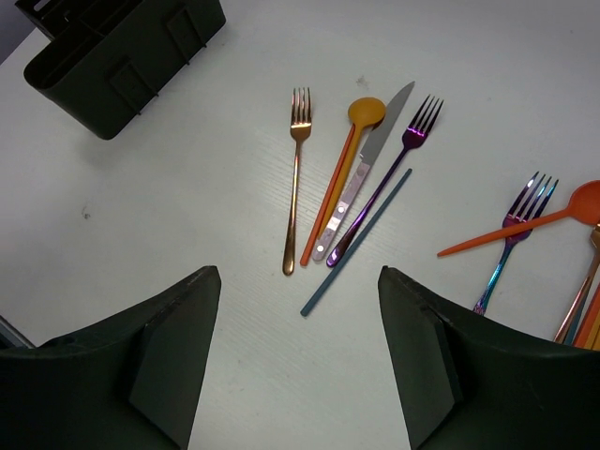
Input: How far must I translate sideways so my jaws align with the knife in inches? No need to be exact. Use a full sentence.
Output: For the fingers to line up with the knife, the hand should shift 3 in to the right.
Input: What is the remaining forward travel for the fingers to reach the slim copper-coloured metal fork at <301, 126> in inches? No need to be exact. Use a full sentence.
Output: The remaining forward travel before the fingers are even with the slim copper-coloured metal fork at <301, 126> is 11 in.
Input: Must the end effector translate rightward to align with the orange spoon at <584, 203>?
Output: yes
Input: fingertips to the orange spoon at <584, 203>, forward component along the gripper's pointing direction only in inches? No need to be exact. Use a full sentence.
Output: Moving straight along its axis, the tool tip reaches the level of the orange spoon at <584, 203> after 6 in.
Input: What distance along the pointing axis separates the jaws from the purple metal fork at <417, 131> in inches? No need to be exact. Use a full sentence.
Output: The purple metal fork at <417, 131> lies ahead of the gripper tips, along the gripper axis, by 10 in.
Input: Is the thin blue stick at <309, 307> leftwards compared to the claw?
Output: no
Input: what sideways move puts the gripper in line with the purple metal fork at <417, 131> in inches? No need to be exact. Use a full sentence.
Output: The sideways correction needed to align the end effector with the purple metal fork at <417, 131> is 5 in to the right.
